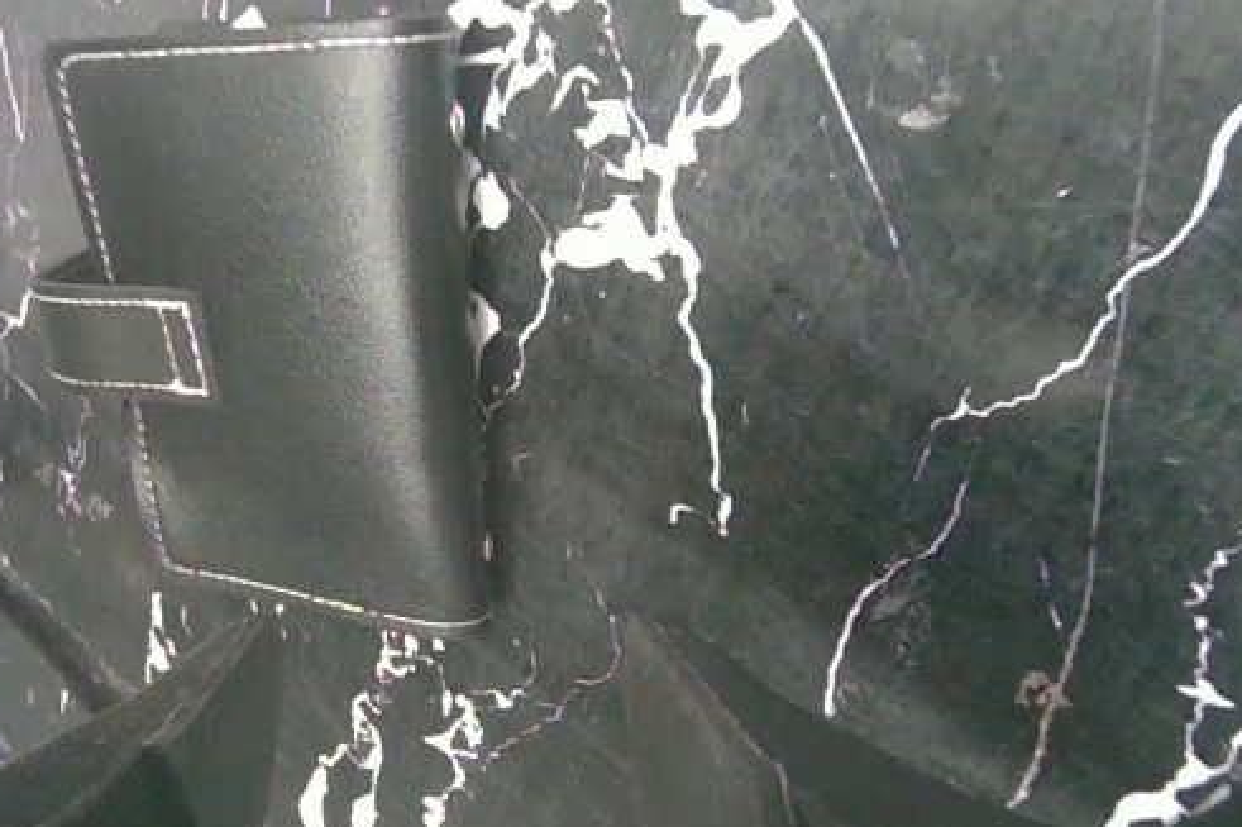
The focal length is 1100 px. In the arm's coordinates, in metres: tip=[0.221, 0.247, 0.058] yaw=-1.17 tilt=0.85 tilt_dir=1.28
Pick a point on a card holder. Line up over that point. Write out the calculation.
Card holder: at (292, 304)
Spot straight below the gripper: (630, 533)
Error right in the picture ≈ -0.052 m
Error up in the picture ≈ 0.035 m
Picture right, in the arm's axes = (cos(yaw), sin(yaw)) = (cos(-1.17), sin(-1.17)) = (0.390, -0.921)
Picture up, in the arm's axes = (-sin(yaw), cos(yaw)) = (0.921, 0.390)
Move = error right × picture right + error up × picture up = -0.052 × (0.390, -0.921) + 0.035 × (0.921, 0.390) = (0.012, 0.062) m
Target = tip + move = (0.221, 0.247) + (0.012, 0.062) = (0.233, 0.309) m
Distance to move = √(0.012² + 0.062²) = 0.063 m
Lined up before the move (within 0.02 m)? 0.063 ≥ 0.02, so no
